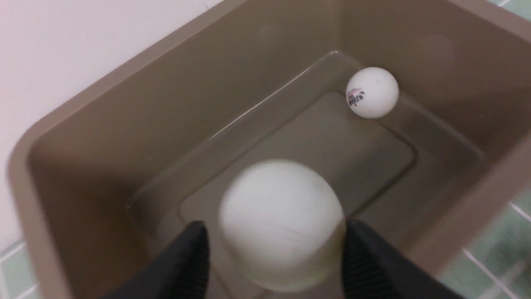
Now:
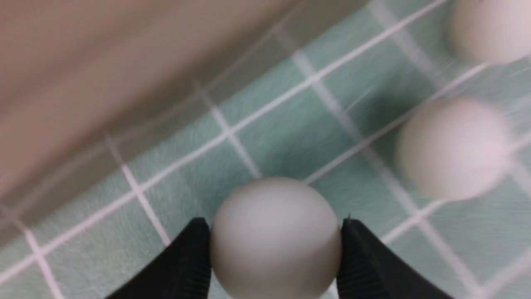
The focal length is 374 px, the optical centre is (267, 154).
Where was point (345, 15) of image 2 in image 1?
[445, 188]
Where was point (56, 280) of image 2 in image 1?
out of view
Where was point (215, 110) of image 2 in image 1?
hidden
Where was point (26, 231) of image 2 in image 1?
out of view
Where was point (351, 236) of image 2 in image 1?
on the gripper
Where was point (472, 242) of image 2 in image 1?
out of view
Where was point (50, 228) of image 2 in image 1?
out of view
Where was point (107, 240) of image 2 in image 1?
out of view
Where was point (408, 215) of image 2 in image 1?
out of view
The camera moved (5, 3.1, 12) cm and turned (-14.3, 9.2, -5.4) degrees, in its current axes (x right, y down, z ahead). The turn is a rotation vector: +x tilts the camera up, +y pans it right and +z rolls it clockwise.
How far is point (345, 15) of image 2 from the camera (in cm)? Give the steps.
In image 1: (445, 188)
Lens distortion: small
With the camera's turn undone = (445, 188) rotated by (14.3, -9.2, 5.4) degrees = (377, 108)
Parallax in y = 108 − 15 = 93 px
Pixels from centre = 108 − 154 = -46 px
Depth = (focal length × move down − pixels from centre × move ahead) / parallax = (374 × 3.1 − (-46) × 12) / 93 = (1159.4 − (-552)) / 93 = 1711.4 / 93 = 18.4 cm
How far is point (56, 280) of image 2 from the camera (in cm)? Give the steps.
In image 1: out of view, so can't triangulate
Depth by eye ≈ 14.5 cm
